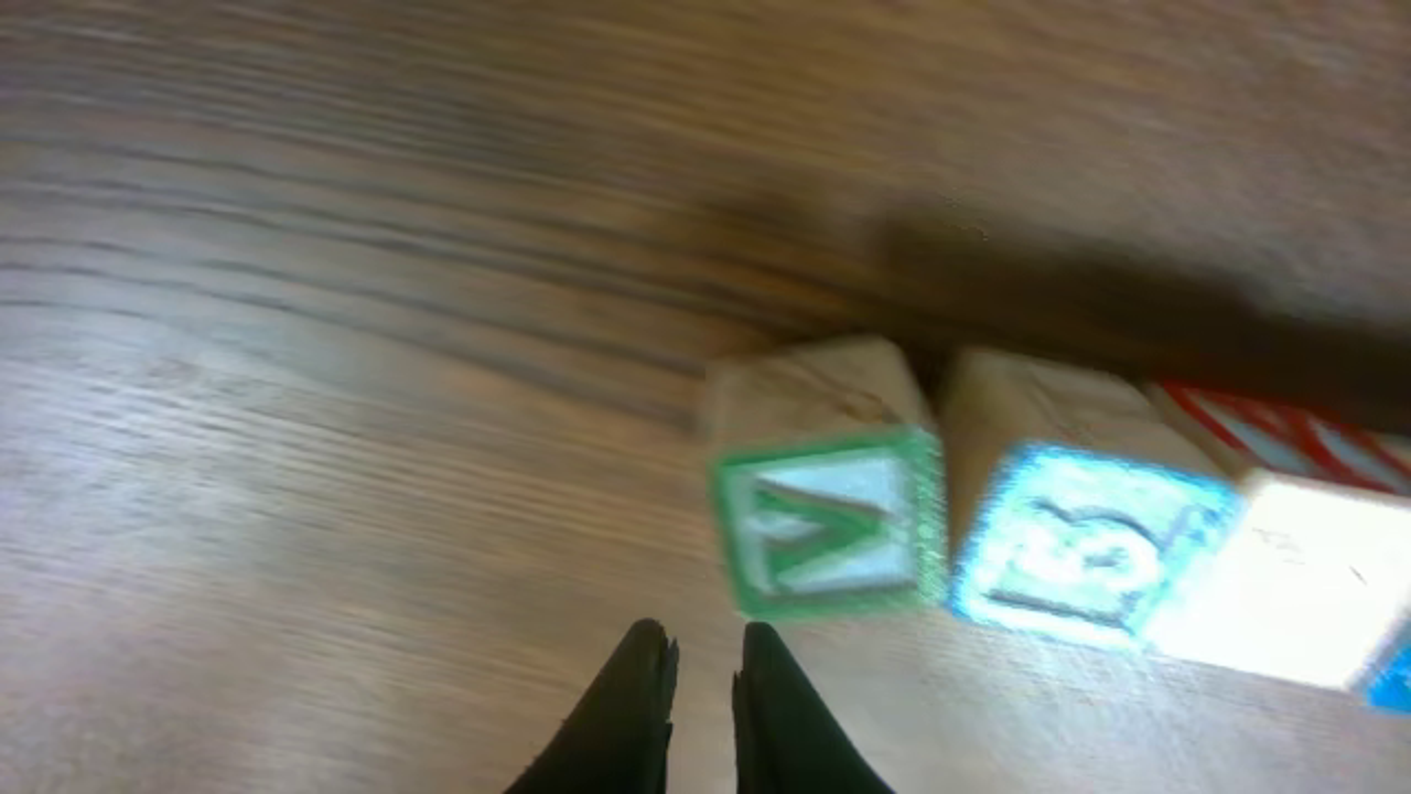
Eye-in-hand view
If something were placed exactly halfway between the pale block at column 1094, row 506 and the green-faced cube at column 825, row 475, would it appear to the right of the pale block at column 1094, row 506?
A: yes
B: no
-> B
If something is placed just left of the green-faced cube at column 825, row 475 in the picture, is it on the side of the green-faced cube at column 825, row 475 that faces the pale block at column 1094, row 506?
A: yes
B: no
-> B
